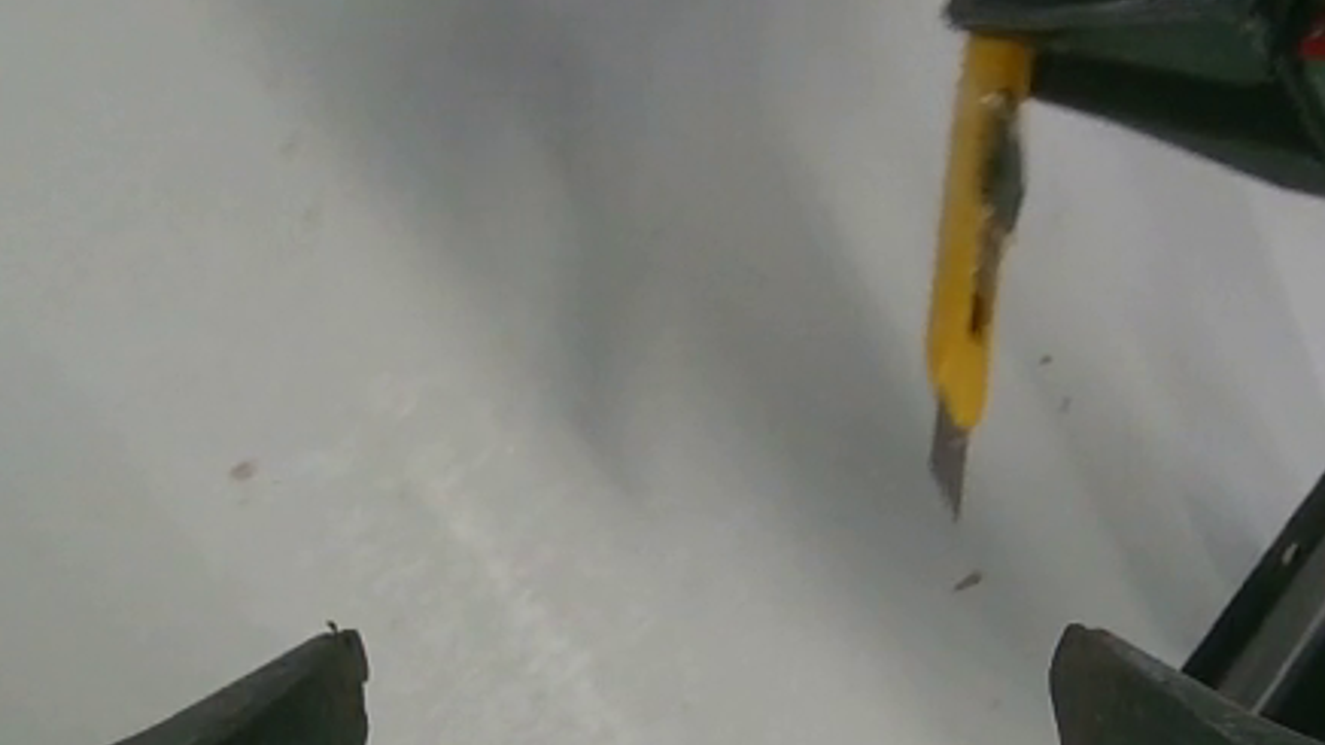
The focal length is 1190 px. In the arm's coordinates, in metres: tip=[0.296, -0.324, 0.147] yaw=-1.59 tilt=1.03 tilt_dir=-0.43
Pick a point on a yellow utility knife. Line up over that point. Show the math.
Yellow utility knife: pixel (995, 83)
Spot straight below the gripper: (370, 583)
Offset right in the picture: about 0.110 m
Offset up in the picture: about 0.107 m
Picture right, in the arm's axes = (cos(yaw), sin(yaw)) = (cos(-1.59), sin(-1.59)) = (-0.019, -1.000)
Picture up, in the arm's axes = (-sin(yaw), cos(yaw)) = (1.000, -0.019)
Move = offset right * picture right + offset up * picture up = 0.110 * (-0.019, -1.000) + 0.107 * (1.000, -0.019) = (0.105, -0.112) m
Target = tip + move = (0.296, -0.324) + (0.105, -0.112) = (0.401, -0.436) m
Distance to move = sqrt(0.105^2 + (-0.112)^2) = 0.154 m
Lined up before the move (within 0.02 m)? 0.154 >= 0.02, so no
